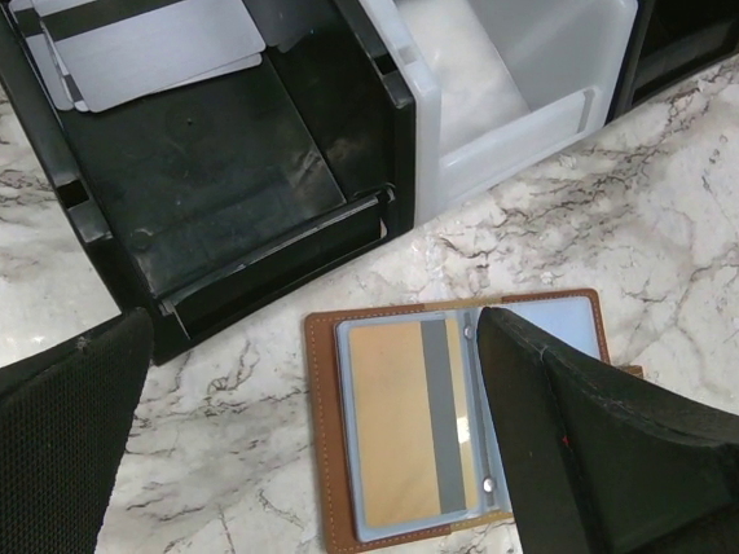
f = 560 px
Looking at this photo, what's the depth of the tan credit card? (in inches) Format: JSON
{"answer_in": 9.7}
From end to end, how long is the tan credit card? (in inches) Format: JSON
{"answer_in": 3.4}
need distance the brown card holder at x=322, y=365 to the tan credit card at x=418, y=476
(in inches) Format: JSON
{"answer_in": 2.5}
